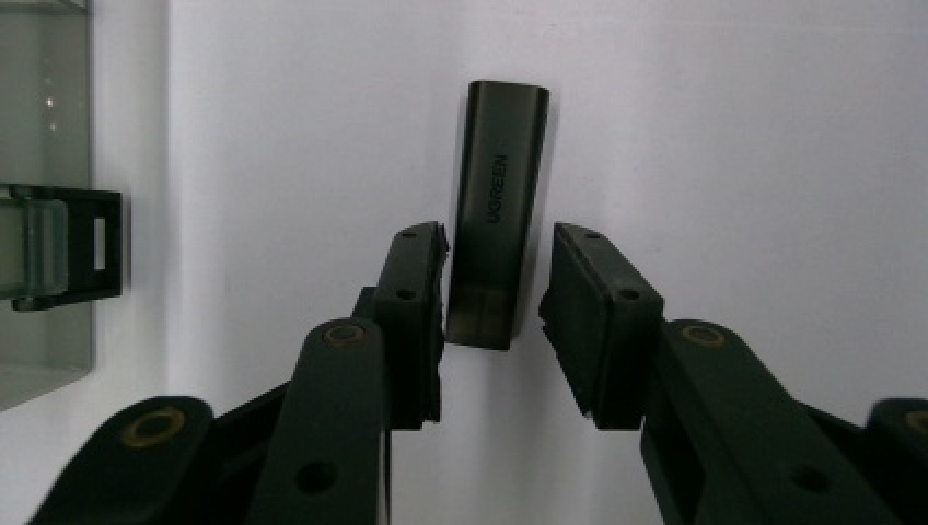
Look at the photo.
Quick one: depth of the dark adapter? Report lengths in cm. Roughly is fine. Format: JSON
=> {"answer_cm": 11}
What's your best estimate of how long the dark adapter is? Report lengths in cm. Roughly is fine. Format: JSON
=> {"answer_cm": 6}
would the dark adapter be more than 3 cm across
Format: JSON
=> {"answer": false}
